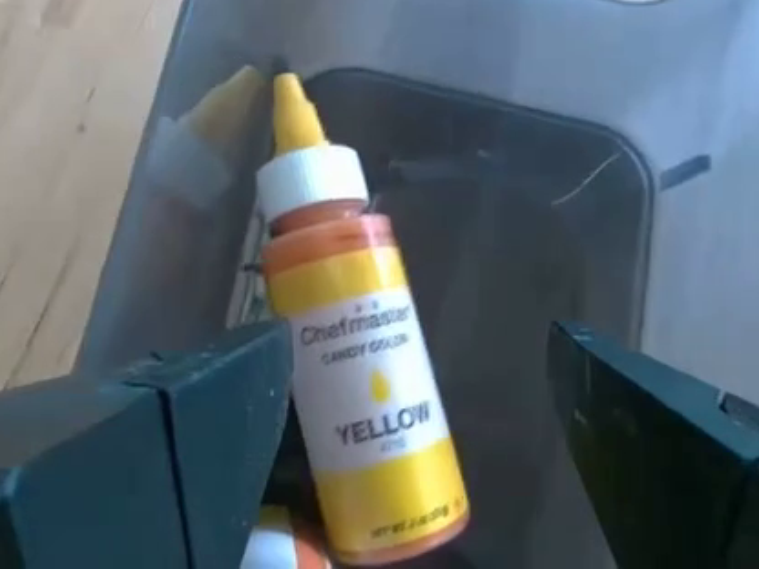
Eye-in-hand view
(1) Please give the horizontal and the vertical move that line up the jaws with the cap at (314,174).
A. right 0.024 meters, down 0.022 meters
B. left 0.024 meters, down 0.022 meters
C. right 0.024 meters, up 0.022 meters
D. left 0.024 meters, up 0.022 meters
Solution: D
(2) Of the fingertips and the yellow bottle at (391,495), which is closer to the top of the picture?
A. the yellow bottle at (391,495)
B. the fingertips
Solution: B
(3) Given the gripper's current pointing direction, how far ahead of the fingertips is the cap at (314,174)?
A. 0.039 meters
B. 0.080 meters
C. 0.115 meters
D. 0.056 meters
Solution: A
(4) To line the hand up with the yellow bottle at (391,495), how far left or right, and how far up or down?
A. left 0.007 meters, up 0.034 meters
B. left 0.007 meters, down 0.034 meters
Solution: B
